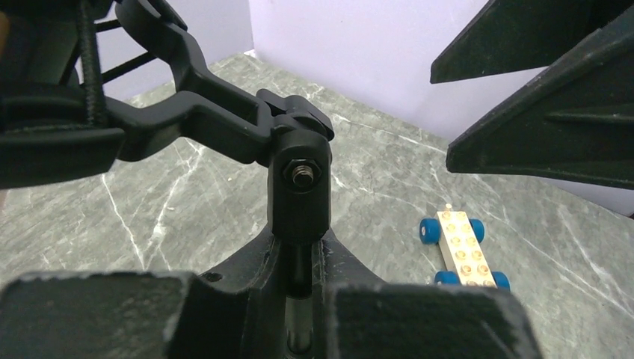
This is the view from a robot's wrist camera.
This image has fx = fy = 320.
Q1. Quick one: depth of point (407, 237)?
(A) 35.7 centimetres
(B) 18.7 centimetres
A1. A

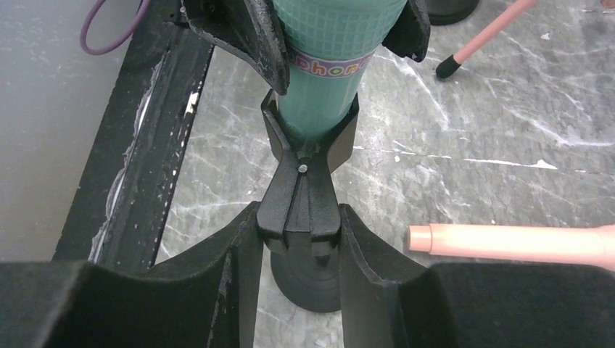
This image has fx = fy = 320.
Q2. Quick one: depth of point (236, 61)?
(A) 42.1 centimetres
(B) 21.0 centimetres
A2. A

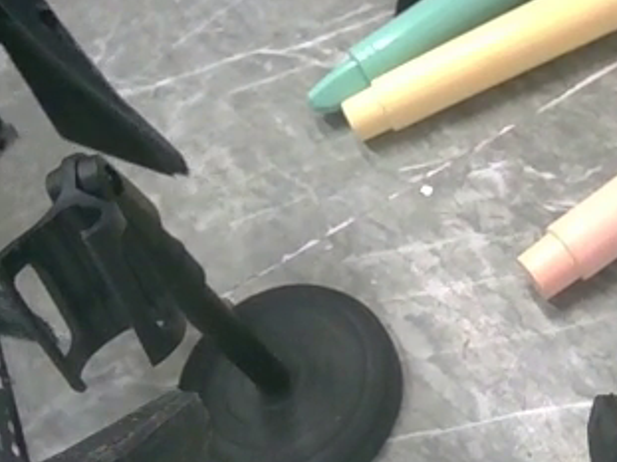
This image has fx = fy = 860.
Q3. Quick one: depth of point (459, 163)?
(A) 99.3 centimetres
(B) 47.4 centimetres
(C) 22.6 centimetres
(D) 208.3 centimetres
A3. B

